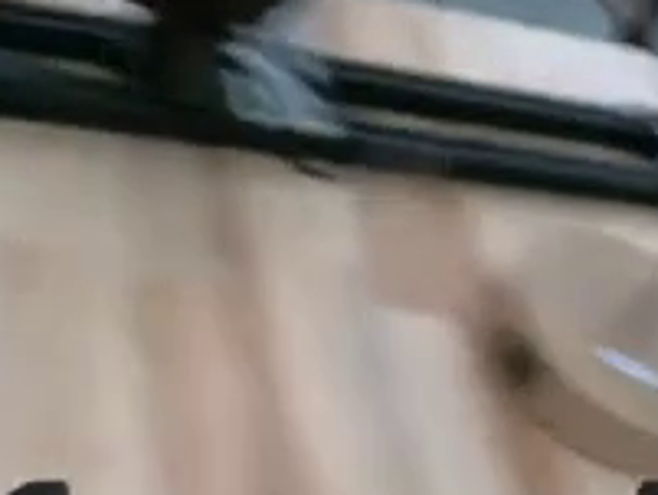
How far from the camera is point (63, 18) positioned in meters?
0.592

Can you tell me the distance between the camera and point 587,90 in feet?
2.511

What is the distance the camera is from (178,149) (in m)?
0.585

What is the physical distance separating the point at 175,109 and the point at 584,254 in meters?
0.236

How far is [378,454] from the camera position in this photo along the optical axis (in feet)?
1.598

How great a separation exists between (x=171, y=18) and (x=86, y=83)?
0.058m

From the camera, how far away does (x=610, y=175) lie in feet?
2.284

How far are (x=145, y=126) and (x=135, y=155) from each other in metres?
0.018

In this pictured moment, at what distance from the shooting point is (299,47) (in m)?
0.669

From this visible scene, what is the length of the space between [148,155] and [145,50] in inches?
2.16

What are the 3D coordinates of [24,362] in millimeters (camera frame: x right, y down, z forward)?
(-132, 50, 448)

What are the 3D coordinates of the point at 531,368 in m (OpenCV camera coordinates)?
(0.098, 0.060, 0.527)

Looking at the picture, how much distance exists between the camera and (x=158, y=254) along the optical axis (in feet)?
1.716

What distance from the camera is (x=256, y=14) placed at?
0.548m

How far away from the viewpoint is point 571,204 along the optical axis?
68.5 centimetres

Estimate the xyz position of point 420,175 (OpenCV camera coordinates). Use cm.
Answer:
(5.3, -4.1, 64.3)
